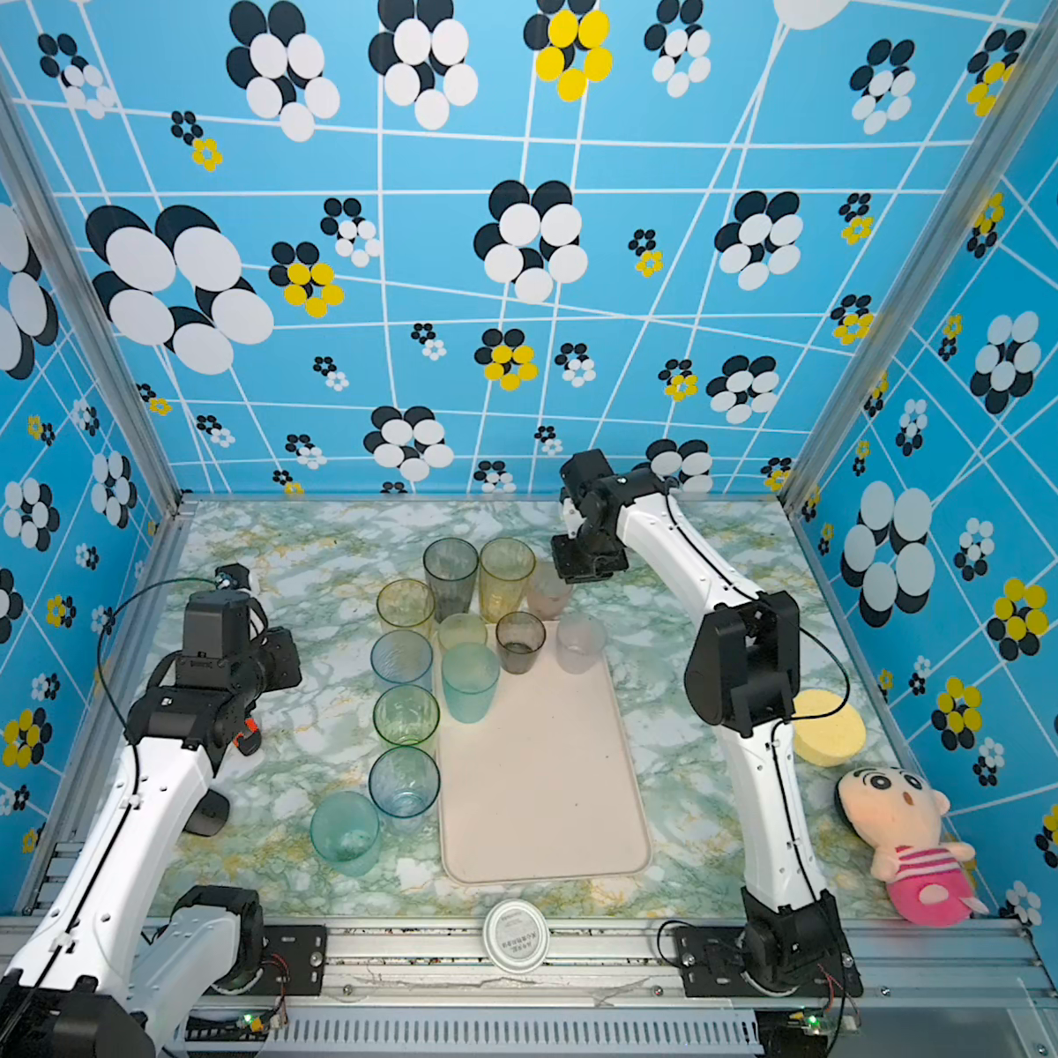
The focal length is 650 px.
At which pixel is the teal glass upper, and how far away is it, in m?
(473, 674), 0.939 m
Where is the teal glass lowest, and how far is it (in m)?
(346, 830), 0.843 m
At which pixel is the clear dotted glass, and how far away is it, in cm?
(578, 640), 100.9 cm
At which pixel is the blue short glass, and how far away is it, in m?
(398, 656), 0.929 m
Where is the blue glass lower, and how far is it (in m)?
(403, 788), 0.860 m
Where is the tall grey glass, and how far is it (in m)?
(450, 578), 0.957 m
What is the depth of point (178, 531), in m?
1.208
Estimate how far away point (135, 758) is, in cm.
51.2
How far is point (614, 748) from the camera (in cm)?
92.6
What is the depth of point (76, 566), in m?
0.972
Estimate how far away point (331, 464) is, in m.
1.229
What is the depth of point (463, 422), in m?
1.149
